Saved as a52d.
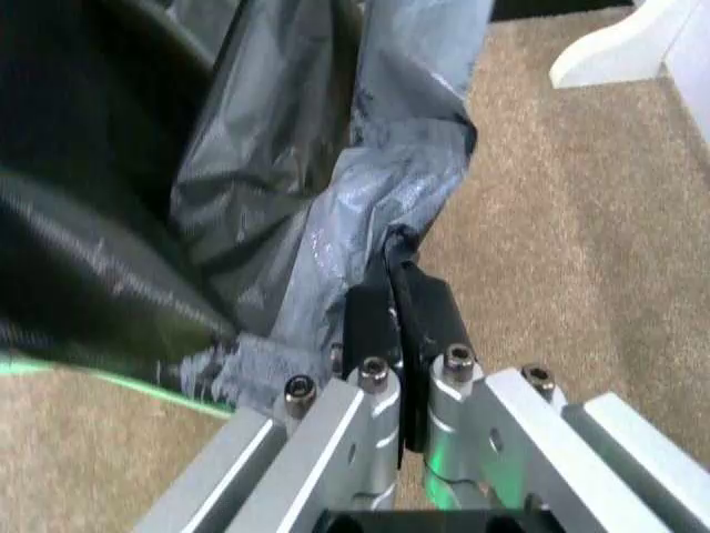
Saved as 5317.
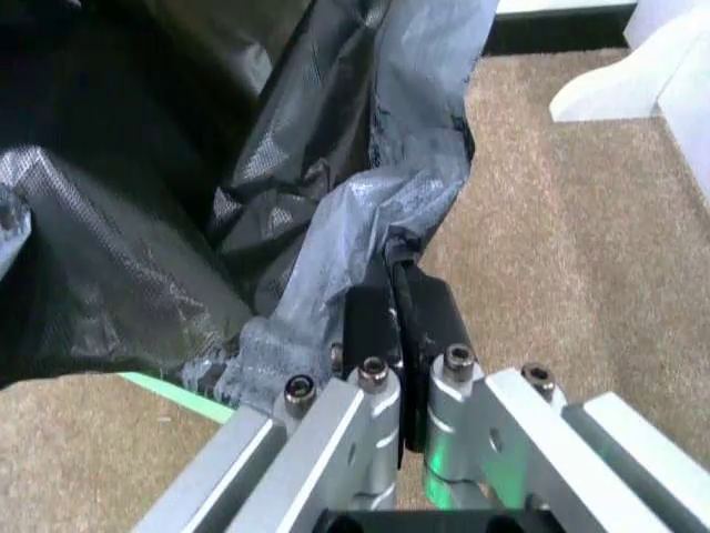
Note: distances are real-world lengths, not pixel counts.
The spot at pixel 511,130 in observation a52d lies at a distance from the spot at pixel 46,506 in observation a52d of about 61.8 cm.
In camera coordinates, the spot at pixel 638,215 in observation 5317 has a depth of 46.5 cm.
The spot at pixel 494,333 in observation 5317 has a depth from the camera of 41.2 cm.
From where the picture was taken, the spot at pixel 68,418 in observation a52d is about 38.2 cm away.
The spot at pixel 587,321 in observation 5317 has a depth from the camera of 41.5 cm.
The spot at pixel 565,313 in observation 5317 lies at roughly 41.9 cm from the camera.
